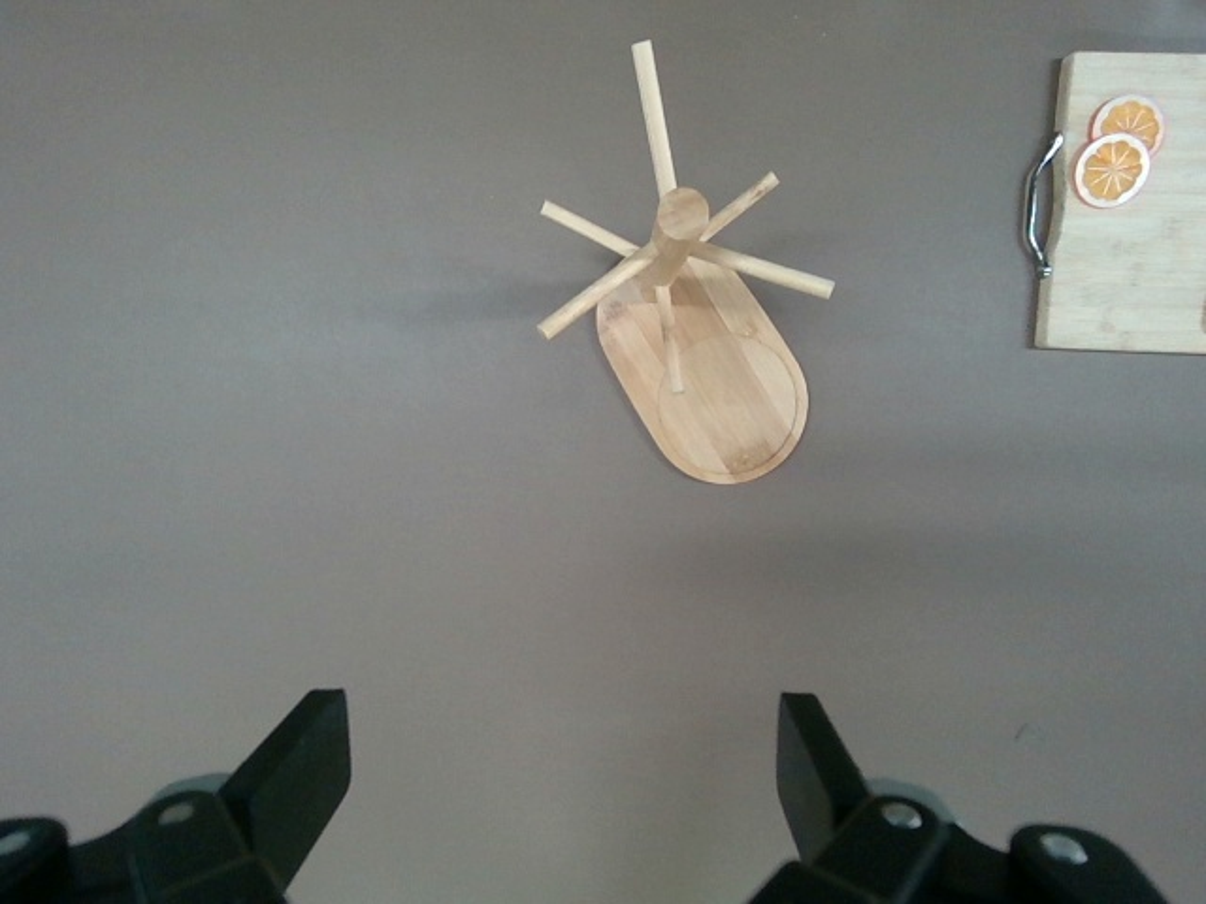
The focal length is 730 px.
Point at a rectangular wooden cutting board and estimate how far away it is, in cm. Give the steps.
Location: (1124, 290)
Edge pixels: (1120, 349), (1128, 53)
Span in pixels = √((1128 - 1120)² + (349 - 53)²) = 296 px
Physical span ≈ 23.7 cm
Depth = focal length · physical span / span in pixels = 730 · 23.7 / 296 = 58.4 cm
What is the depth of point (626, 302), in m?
0.617
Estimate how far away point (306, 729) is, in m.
0.132
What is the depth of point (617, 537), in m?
0.648
